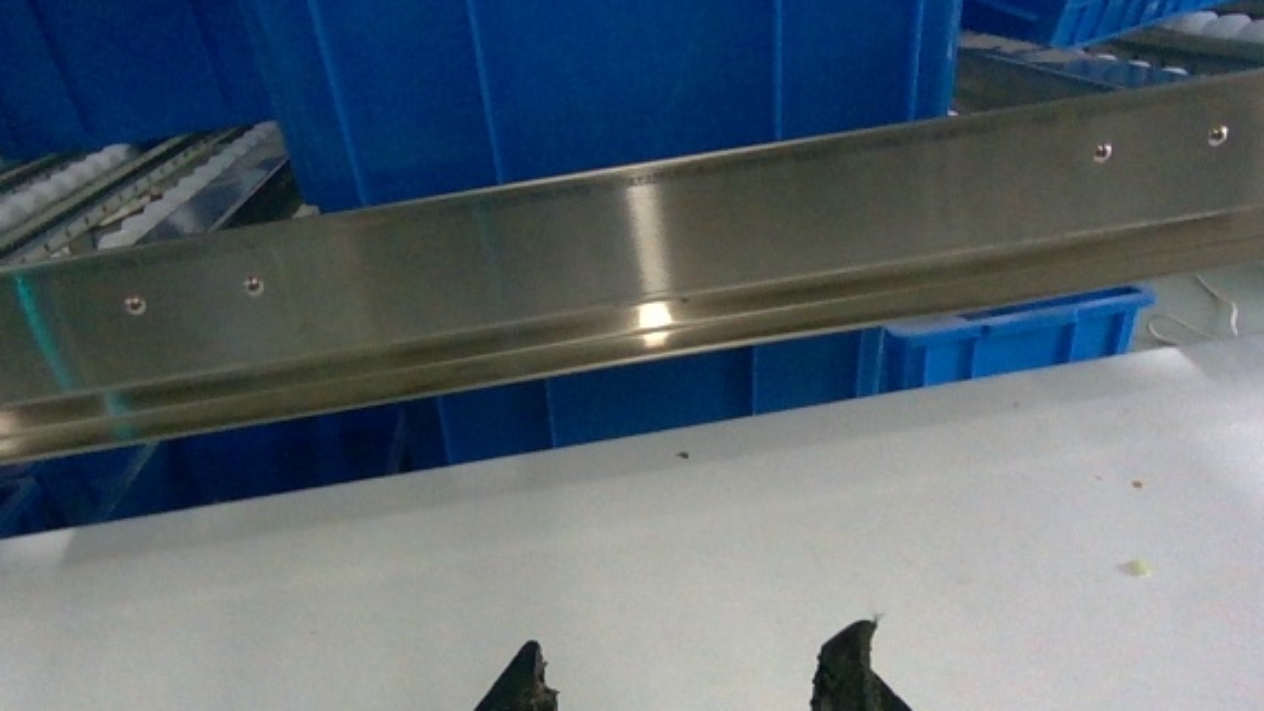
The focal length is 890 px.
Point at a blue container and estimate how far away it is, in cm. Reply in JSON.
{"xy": [441, 58], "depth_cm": 38.9}
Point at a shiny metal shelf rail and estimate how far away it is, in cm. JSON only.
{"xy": [1021, 218], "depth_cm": 43.5}
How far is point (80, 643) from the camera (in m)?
0.460
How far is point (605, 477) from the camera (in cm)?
51.1
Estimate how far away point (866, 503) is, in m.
0.473
